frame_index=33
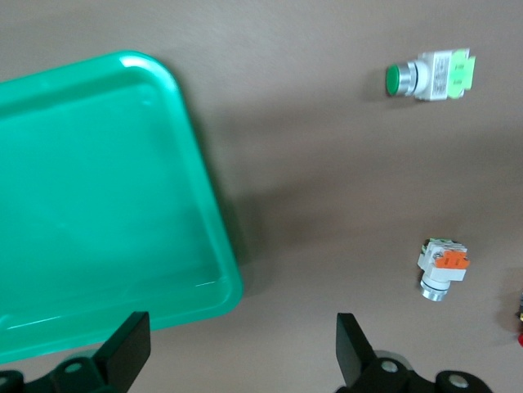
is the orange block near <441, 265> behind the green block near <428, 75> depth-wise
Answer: yes
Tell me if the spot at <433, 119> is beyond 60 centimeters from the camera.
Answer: no
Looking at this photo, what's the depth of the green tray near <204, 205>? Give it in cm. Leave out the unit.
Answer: 29.0
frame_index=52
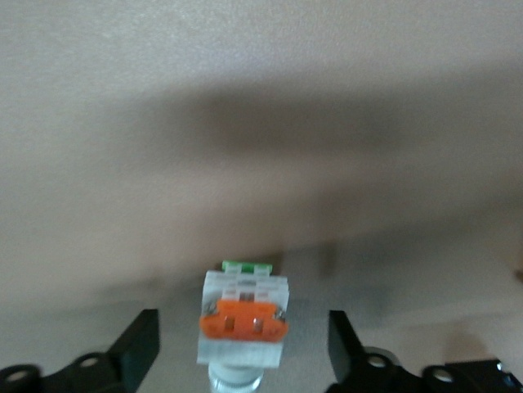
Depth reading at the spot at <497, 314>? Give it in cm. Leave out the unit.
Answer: 17.4
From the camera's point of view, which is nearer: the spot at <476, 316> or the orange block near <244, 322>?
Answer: orange block near <244, 322>
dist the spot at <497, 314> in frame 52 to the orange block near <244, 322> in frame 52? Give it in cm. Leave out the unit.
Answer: 14.4
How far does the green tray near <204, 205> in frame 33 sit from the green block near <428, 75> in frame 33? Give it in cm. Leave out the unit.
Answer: 22.0
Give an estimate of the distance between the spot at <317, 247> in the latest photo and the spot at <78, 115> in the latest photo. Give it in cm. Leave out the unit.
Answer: 11.8
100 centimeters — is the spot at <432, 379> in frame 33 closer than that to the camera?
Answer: yes
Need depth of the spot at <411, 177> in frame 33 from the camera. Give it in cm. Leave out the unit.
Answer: 31.5
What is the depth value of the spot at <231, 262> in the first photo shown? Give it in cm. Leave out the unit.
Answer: 31.4
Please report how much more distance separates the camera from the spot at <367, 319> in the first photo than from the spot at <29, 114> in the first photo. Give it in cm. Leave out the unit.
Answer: 10.2
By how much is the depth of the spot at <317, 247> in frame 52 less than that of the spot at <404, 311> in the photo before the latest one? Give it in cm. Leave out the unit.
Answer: 22.5
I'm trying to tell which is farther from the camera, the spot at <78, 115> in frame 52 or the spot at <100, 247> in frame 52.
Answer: spot at <100, 247> in frame 52
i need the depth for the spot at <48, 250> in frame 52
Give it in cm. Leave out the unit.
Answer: 14.8
